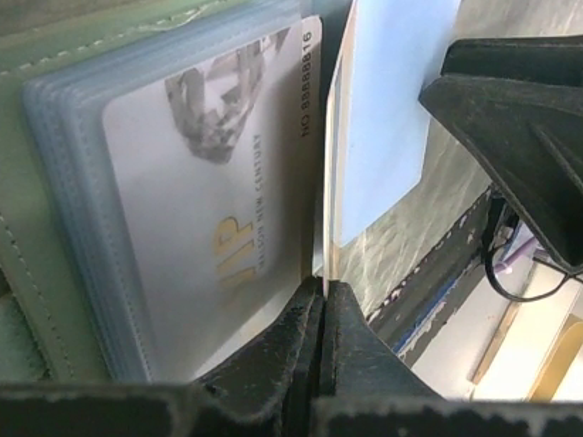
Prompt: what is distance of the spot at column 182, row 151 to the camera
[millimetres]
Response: Maybe 102 millimetres.

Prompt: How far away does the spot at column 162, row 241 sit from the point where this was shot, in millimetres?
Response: It's roughly 109 millimetres from the lens.

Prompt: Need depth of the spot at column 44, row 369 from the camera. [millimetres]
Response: Its depth is about 115 millimetres.

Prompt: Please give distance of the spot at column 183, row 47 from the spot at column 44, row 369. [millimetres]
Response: It's about 69 millimetres.

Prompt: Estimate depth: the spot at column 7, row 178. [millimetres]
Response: Estimated at 91 millimetres.

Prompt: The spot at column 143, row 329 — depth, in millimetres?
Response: About 117 millimetres.

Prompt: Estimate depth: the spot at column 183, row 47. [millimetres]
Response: 98 millimetres.

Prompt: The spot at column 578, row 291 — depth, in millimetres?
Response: The spot at column 578, row 291 sits about 849 millimetres away.

